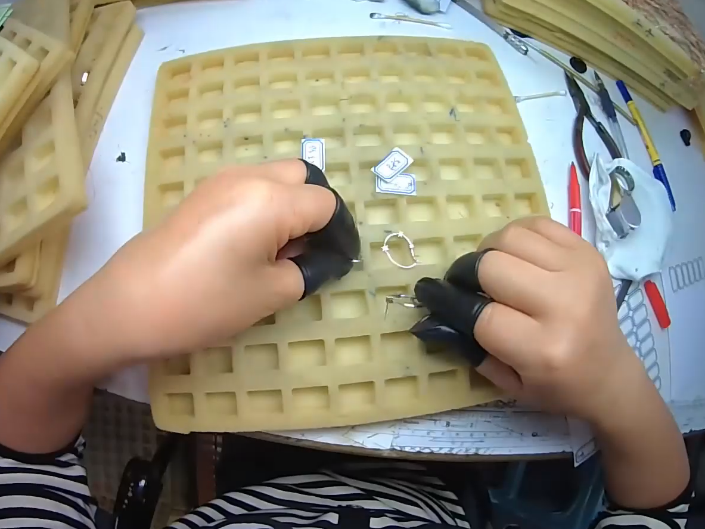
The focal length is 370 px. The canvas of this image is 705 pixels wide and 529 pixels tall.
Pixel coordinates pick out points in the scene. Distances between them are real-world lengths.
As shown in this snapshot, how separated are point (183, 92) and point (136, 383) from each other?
0.200m

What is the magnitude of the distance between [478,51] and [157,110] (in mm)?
246

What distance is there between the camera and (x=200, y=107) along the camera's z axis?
213mm

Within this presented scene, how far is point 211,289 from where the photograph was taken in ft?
0.391

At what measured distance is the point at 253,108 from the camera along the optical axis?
0.216m

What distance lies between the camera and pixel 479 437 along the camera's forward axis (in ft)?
0.677

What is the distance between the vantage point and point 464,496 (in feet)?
1.567

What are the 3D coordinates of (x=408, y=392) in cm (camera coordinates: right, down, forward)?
(3.2, 7.0, 19.3)

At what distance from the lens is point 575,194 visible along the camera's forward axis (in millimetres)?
238

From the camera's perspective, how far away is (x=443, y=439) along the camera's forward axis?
0.205 meters

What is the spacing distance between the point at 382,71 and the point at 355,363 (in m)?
0.193

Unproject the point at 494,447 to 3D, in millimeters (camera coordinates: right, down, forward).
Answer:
(97, 117, 206)

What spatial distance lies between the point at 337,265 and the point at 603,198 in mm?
229

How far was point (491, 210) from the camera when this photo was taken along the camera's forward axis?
226 mm

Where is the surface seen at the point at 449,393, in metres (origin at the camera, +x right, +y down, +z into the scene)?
(0.056, 0.072, 0.193)

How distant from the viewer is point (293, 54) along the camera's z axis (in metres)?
0.229
